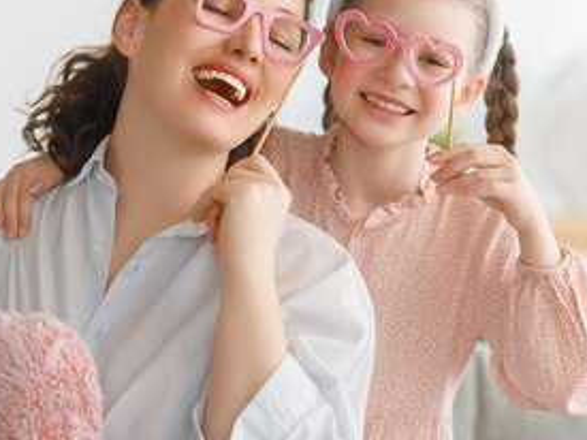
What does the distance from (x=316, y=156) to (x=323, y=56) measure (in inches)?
4.9

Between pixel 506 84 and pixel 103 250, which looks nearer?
pixel 103 250

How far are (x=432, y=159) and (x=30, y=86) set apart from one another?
233cm

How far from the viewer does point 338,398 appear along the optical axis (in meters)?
1.71

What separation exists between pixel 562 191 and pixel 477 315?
7.15ft

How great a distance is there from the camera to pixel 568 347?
1911 millimetres

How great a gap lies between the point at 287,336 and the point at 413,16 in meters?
0.39

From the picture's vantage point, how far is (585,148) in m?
3.96

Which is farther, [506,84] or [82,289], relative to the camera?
[506,84]

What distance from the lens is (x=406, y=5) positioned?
6.41ft

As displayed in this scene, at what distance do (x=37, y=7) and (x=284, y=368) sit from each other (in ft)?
8.58

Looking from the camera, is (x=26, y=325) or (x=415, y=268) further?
(x=415, y=268)

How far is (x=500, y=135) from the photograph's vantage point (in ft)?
6.96

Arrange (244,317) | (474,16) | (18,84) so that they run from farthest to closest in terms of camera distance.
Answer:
(18,84), (474,16), (244,317)

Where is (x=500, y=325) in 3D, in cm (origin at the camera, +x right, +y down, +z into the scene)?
(20, 10, 197)

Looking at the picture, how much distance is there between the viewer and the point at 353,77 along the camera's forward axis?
6.34 feet

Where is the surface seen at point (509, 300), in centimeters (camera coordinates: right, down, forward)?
(21, 8, 195)

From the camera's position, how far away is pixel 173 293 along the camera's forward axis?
1763mm

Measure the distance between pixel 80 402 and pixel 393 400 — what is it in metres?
0.45

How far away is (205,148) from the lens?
180cm

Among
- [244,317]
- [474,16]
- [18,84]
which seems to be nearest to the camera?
[244,317]

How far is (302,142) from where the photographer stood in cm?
209

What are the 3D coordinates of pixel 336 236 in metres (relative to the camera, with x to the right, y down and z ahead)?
(0.04, 0.02, 2.03)
